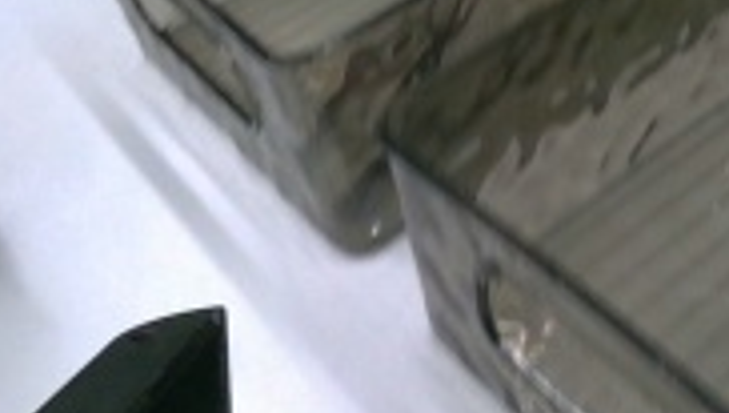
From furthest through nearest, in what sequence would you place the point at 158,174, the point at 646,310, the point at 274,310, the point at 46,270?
the point at 158,174 > the point at 46,270 > the point at 274,310 > the point at 646,310

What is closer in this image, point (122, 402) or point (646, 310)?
point (122, 402)

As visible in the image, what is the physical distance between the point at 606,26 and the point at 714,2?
4.5 cm

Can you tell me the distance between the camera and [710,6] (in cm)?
24.7

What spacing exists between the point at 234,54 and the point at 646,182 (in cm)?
12.8

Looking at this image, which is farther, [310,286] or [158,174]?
[158,174]

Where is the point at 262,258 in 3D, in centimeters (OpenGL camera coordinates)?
(-3.1, -1.7, -27.6)

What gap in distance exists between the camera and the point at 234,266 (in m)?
0.276

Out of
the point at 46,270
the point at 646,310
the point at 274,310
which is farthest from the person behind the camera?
the point at 46,270

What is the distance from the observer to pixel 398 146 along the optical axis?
18.4 centimetres

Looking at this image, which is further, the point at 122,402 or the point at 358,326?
the point at 358,326

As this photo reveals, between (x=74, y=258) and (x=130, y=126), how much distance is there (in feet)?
0.202

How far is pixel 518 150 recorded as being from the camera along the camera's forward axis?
0.230m

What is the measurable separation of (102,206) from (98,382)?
0.237 metres

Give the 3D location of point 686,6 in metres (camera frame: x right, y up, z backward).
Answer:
(0.090, 0.055, -0.240)

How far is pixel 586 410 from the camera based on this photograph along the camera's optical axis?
0.584ft

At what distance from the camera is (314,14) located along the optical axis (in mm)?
355

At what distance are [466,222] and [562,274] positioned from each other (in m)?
0.026

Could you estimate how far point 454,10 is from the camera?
22.9cm

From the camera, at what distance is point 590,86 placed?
0.233m

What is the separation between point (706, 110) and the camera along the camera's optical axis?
11.00 inches

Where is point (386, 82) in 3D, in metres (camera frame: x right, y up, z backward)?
(0.006, 0.031, -0.228)

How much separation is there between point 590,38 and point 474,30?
0.032 metres
